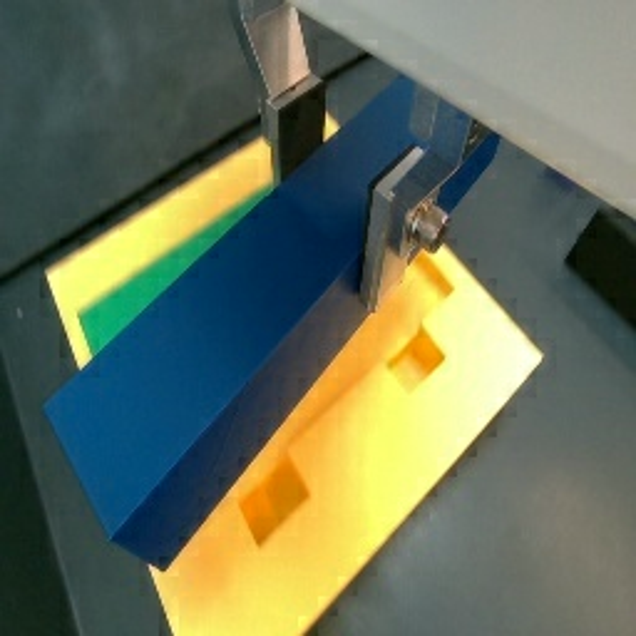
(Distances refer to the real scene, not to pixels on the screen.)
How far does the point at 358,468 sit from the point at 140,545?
0.13 metres

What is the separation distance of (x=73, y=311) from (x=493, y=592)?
0.29 metres

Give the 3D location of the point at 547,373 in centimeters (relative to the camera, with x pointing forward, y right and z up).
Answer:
(29.0, 17.8, -3.0)

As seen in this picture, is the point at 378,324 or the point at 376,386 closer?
the point at 376,386

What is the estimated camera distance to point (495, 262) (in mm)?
333

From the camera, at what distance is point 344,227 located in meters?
0.13

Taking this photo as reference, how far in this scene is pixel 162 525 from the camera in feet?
0.34

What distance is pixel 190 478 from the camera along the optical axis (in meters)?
0.10

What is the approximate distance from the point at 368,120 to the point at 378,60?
348 mm

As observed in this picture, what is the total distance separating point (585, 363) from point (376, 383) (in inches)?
7.16

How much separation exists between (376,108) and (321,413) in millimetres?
128

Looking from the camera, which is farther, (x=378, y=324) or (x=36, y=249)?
(x=36, y=249)

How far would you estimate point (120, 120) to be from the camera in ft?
1.13

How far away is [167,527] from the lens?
0.11 metres

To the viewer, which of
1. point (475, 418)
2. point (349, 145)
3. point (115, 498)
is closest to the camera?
point (115, 498)

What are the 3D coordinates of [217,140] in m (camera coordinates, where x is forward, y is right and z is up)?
(0.384, -0.092, 0.134)

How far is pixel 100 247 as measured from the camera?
27.1 cm

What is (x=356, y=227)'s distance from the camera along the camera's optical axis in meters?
0.13

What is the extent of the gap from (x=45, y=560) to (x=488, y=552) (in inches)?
10.59

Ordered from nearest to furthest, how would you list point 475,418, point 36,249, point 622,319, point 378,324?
point 475,418 < point 378,324 < point 622,319 < point 36,249

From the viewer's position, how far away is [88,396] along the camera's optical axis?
0.335 ft

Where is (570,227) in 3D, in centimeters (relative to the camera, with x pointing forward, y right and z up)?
(34.9, 23.5, 6.4)

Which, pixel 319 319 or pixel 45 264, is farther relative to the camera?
pixel 45 264
